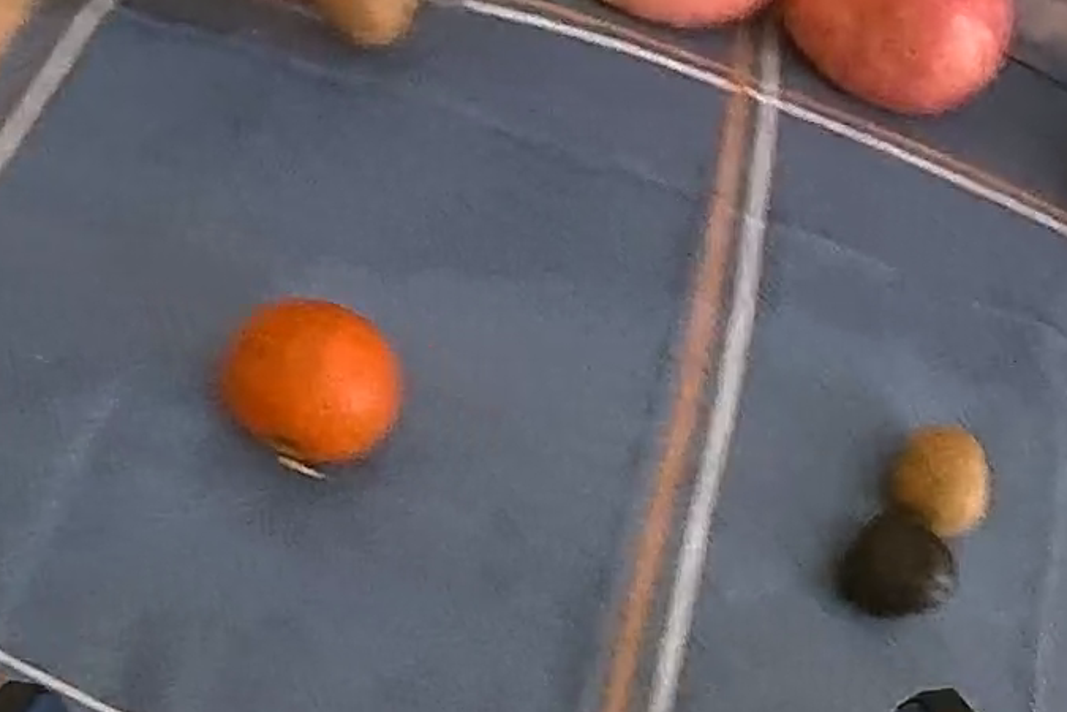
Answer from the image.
From the camera's view, is it untrue that the orange at 310,382 is not to the left of the brown round fruit at 941,477?
yes
After turning this image 90 degrees to the right, is the brown round fruit at 941,477 in the bottom or top half?
bottom
Moving the orange at 310,382 the least distance sideways to touch a side border, which border, left or right, would it touch?
left
